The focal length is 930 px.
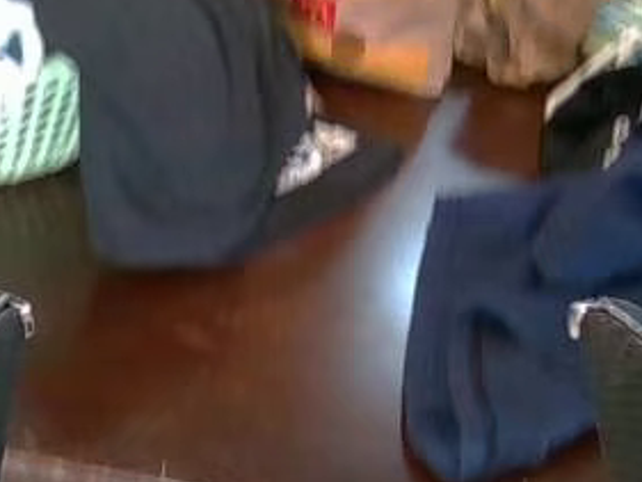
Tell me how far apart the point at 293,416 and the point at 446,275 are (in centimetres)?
13.8

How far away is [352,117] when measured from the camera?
630 mm

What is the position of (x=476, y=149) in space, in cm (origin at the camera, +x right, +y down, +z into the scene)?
(10.2, -6.2, 62.4)

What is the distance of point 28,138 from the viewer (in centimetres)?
42.9

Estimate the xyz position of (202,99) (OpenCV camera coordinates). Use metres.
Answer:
(-0.057, -0.067, 0.430)

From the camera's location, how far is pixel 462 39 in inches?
28.92

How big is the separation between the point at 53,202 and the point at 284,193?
12.4cm

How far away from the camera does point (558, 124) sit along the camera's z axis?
658 millimetres

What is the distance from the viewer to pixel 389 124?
631mm

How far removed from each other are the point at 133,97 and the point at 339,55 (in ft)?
0.853

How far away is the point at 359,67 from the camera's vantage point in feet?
2.123

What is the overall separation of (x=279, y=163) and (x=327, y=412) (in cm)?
15.9

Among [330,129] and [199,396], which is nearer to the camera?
[199,396]

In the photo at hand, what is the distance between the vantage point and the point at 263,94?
1.555ft

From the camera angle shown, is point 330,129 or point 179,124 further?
point 330,129

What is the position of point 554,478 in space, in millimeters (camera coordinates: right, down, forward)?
(87, 89, 361)

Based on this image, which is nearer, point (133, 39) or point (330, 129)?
point (133, 39)

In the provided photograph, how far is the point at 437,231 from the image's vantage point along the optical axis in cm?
50.1

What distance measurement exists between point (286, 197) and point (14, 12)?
17.6cm

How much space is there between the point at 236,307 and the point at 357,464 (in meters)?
0.099

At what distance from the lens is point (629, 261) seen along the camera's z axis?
0.447m
